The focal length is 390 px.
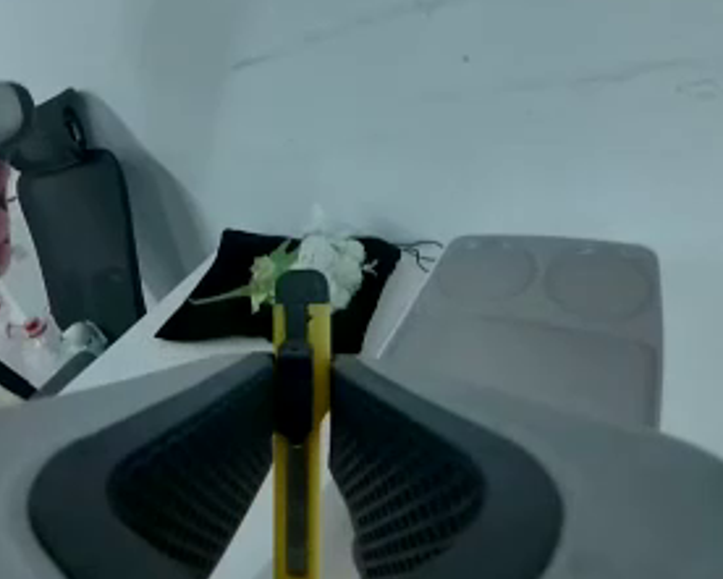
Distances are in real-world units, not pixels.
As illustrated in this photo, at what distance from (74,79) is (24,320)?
999mm

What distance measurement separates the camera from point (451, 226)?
1.655 ft

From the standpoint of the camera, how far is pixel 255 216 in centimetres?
64.8

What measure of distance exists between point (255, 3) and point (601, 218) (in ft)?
1.61

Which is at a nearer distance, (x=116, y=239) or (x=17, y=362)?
(x=116, y=239)

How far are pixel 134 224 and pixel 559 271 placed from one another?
886mm

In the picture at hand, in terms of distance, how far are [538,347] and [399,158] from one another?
282 mm

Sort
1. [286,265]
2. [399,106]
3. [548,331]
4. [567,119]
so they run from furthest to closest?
[286,265] > [399,106] > [567,119] > [548,331]

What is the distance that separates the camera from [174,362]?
49.5 centimetres

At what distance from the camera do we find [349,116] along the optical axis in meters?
0.45

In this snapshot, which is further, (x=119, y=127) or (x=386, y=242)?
(x=119, y=127)

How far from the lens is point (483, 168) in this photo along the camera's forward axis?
0.44 metres

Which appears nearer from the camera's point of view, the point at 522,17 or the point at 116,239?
the point at 522,17

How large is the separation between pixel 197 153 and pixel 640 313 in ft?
2.11

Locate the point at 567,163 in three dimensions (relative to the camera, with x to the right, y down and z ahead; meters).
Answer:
(0.225, -0.123, 0.393)

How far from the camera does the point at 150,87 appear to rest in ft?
1.83

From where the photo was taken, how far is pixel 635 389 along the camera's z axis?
0.24m

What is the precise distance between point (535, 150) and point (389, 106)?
17.3cm

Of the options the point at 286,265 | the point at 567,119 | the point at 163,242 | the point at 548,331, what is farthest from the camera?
the point at 163,242

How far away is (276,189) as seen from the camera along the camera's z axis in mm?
589

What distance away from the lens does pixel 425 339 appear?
324 millimetres

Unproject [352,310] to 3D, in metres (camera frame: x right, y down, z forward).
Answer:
(-0.010, 0.025, 0.470)

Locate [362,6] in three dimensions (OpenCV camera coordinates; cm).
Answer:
(0.9, -30.0, 35.3)
